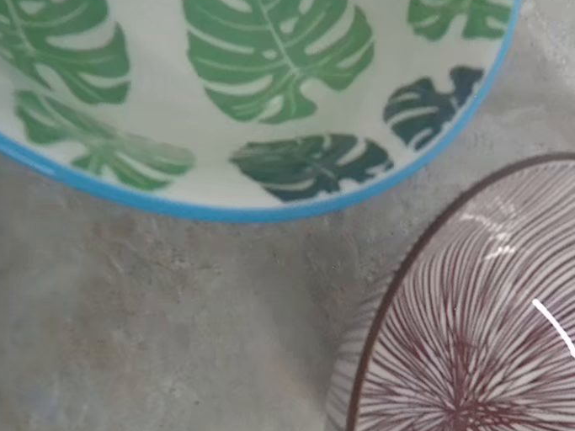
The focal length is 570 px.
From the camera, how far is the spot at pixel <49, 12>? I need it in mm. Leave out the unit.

128

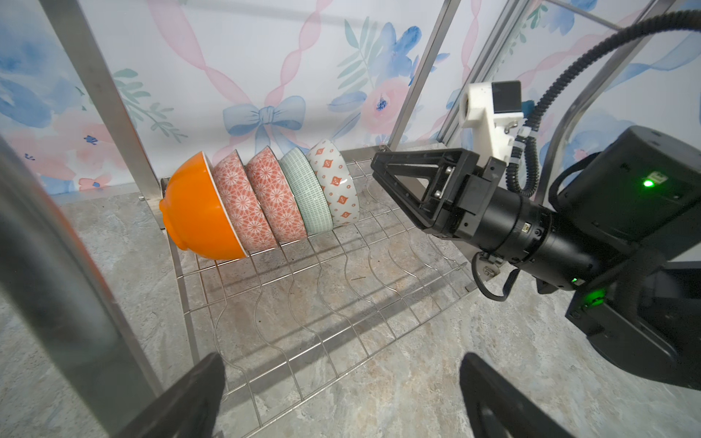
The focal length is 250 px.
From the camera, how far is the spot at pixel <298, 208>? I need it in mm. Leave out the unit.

264

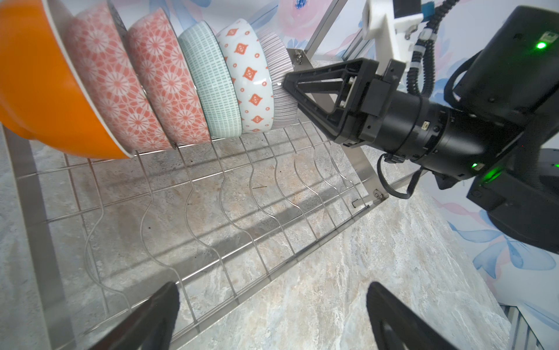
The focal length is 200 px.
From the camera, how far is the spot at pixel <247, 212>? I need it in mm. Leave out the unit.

270

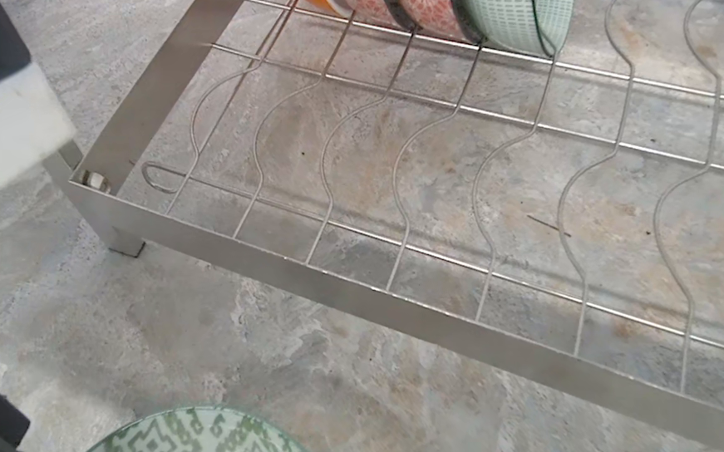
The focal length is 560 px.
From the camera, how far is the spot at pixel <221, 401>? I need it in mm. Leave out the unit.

260

